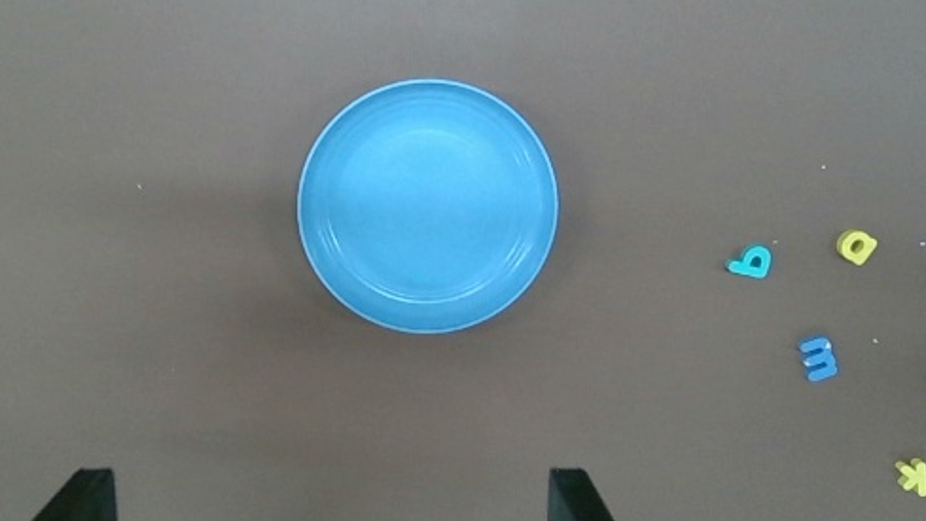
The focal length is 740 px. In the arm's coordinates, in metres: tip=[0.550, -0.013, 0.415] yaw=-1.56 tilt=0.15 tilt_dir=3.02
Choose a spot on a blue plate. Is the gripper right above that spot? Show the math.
Blue plate: at (427, 184)
Spot straight below the gripper: (377, 163)
Gap right in the image ≈ 0.038 m
Gap up in the image ≈ -0.017 m
Image right, in the arm's axes = (cos(yaw), sin(yaw)) = (cos(-1.56), sin(-1.56)) = (0.011, -1.000)
Image up, in the arm's axes = (-sin(yaw), cos(yaw)) = (1.000, 0.011)
Move = gap right × image right + gap up × image up = 0.038 × (0.011, -1.000) + (-0.017) × (1.000, 0.011) = (-0.017, -0.038) m
Target = tip + move = (0.550, -0.013) + (-0.017, -0.038) = (0.533, -0.051) m
Length of the move = √((-0.017)² + (-0.038)²) = 0.042 m
Lined up (within 0.02 m)? 0.042 ≥ 0.02, so no
